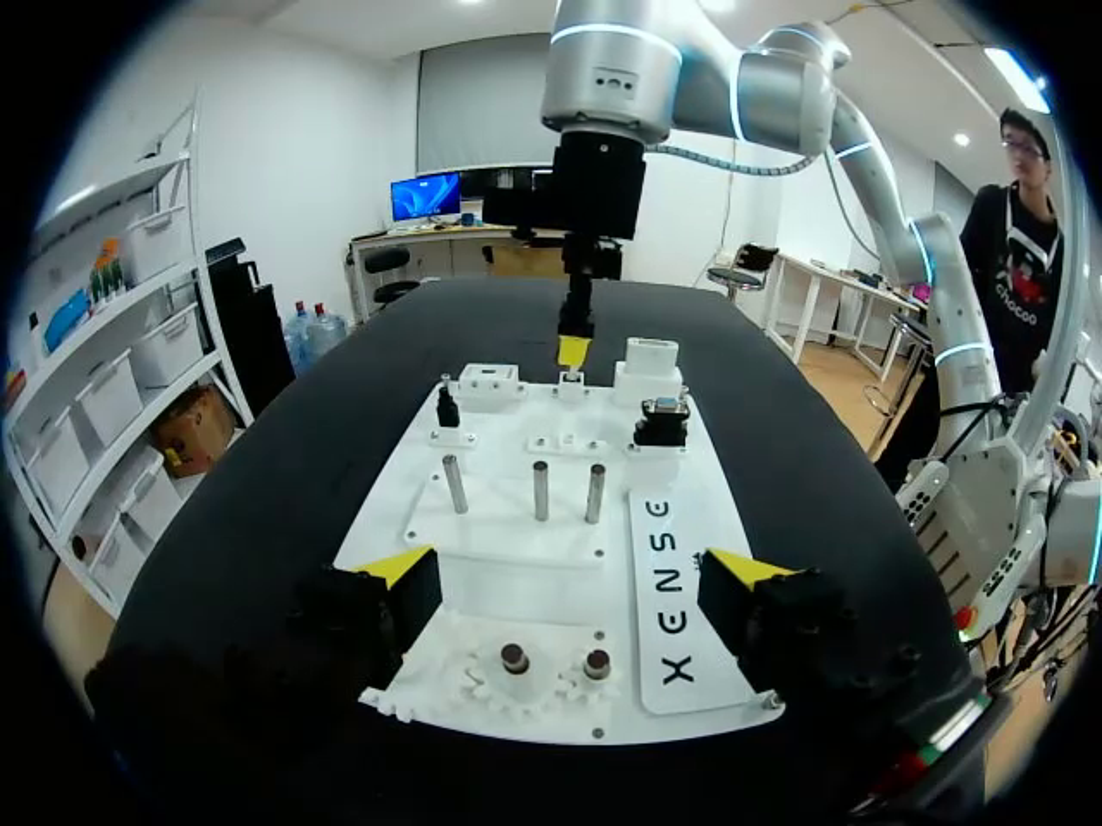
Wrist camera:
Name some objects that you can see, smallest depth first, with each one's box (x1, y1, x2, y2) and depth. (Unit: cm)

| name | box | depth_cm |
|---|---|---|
| white plastic gear | [465, 644, 565, 719] | 12.3 |
| white plastic gear | [561, 647, 623, 706] | 12.9 |
| metal peg | [585, 465, 606, 525] | 19.2 |
| metal peg | [443, 454, 468, 515] | 19.5 |
| white assembly board | [334, 365, 783, 745] | 19.5 |
| metal peg | [534, 461, 549, 521] | 19.9 |
| black connector | [634, 398, 690, 447] | 25.2 |
| black chair | [708, 244, 778, 303] | 193.9 |
| black chair | [363, 246, 418, 311] | 194.1 |
| computer monitor | [391, 172, 461, 222] | 243.8 |

